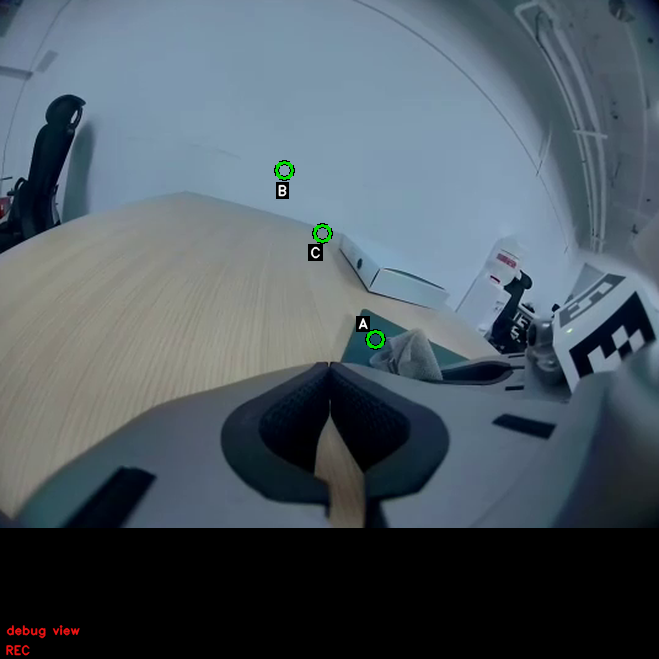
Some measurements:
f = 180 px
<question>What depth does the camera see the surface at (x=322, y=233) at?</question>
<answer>roughly 82.3 cm</answer>
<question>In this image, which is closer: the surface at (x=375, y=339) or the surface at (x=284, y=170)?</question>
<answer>the surface at (x=375, y=339)</answer>
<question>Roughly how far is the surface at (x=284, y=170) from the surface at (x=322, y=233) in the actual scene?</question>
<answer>roughly 37.2 cm</answer>
